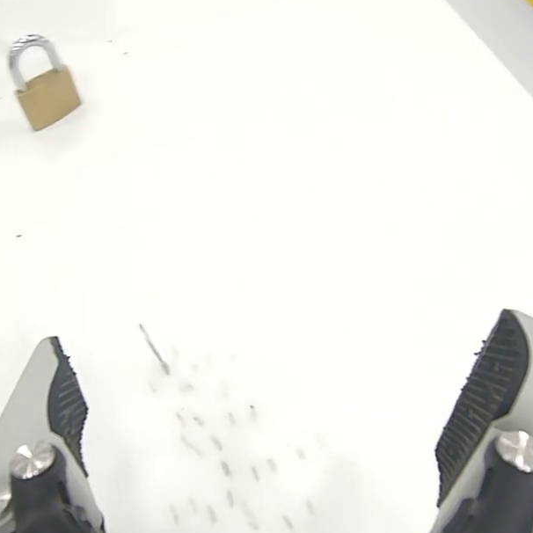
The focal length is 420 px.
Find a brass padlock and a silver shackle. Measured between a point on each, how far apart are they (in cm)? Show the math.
Brass padlock: pixel (47, 97), depth ≈ 30.3 cm
Silver shackle: pixel (23, 42), depth ≈ 29.0 cm
Gap across the image ≈ 3.7 cm
Depth gap = 30.3 - 29.0 = 1.3 cm
Total distance = sqrt(gap across the image^2 + depth gap^2) = sqrt(3.7^2 + 1.3^2) = 3.9 cm
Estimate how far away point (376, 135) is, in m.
0.325
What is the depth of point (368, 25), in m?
0.386
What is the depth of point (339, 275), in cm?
27.1
